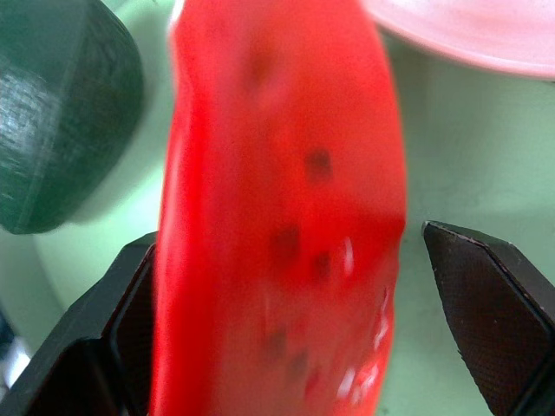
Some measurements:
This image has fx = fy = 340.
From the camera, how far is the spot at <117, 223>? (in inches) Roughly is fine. Somewhere near 5 in.
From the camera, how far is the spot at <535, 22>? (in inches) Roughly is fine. Somewhere near 4 in.
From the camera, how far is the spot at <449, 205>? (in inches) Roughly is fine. Somewhere near 4 in.
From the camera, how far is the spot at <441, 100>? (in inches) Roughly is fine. Somewhere near 4 in.
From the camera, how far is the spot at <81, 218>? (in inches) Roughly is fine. Somewhere near 5 in.
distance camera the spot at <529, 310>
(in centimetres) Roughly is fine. Close to 6 cm.
